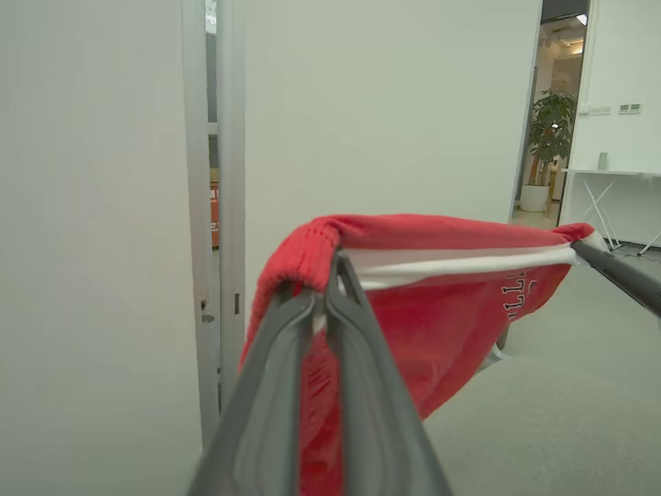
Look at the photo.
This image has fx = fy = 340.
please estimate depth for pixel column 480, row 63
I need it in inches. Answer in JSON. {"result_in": 31.4}
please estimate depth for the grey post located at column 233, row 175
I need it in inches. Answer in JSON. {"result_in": 18.6}
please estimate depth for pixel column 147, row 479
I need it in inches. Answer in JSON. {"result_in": 19.2}
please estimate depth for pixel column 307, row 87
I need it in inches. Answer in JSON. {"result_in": 20.2}
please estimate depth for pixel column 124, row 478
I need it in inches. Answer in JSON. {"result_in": 18.3}
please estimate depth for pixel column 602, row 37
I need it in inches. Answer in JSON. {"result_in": 118.5}
